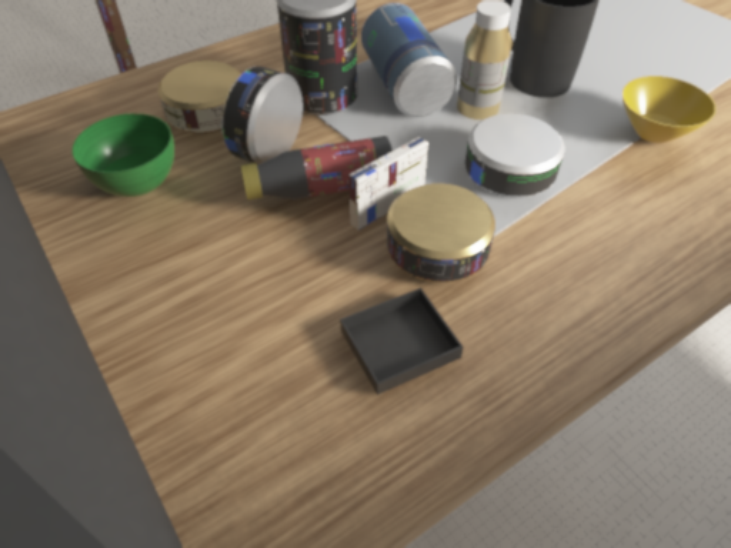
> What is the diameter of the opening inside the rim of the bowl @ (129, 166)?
~3 inches
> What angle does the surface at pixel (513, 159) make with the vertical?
~89 deg
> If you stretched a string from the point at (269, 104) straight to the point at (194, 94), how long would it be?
~4 inches
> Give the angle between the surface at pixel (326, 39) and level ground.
~90 deg
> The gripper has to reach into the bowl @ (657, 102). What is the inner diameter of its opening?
~3 inches
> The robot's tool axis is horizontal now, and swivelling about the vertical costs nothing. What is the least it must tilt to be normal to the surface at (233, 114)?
~33 deg
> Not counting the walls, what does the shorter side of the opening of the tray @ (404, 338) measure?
~2 inches
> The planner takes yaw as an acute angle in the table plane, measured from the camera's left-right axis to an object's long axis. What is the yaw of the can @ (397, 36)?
~73 deg
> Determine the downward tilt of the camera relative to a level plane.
~49 deg
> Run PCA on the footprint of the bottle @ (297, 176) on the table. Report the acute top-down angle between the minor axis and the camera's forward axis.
~14 deg
